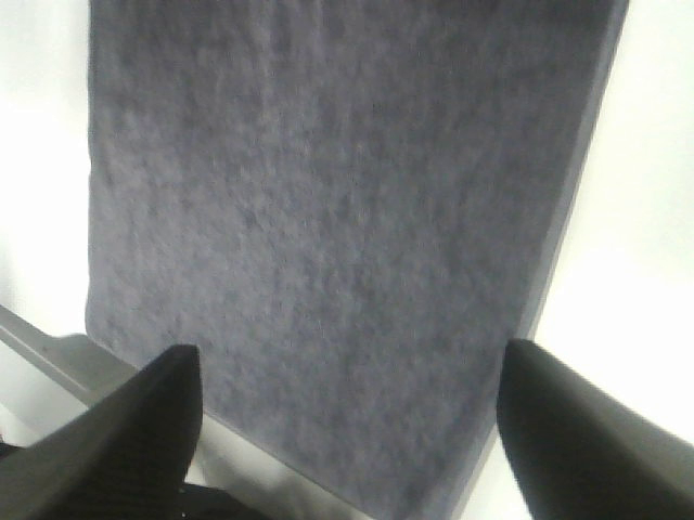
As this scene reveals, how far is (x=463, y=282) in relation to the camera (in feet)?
0.865

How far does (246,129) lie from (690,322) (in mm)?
227

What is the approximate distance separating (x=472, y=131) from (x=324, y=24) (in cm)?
8.8

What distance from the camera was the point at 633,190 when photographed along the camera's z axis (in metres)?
0.224

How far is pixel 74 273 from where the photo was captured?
1.248 feet

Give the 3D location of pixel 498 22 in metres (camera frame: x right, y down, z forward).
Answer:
(0.063, -0.091, 0.228)

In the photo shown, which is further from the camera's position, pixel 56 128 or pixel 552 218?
pixel 56 128

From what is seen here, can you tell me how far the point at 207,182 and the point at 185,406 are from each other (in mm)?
217

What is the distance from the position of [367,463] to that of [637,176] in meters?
0.209

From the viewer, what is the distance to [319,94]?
27.0cm

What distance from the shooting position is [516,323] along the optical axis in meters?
0.258

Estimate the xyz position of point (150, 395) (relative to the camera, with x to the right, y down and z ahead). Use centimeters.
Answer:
(-3.3, 2.6, 9.3)

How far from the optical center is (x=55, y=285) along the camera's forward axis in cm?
39.2

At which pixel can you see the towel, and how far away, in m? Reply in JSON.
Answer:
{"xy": [337, 216], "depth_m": 0.282}

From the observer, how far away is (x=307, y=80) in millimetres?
270

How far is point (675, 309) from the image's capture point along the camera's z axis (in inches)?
9.01

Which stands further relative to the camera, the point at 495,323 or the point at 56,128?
the point at 56,128

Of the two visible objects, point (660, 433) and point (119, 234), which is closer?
point (660, 433)
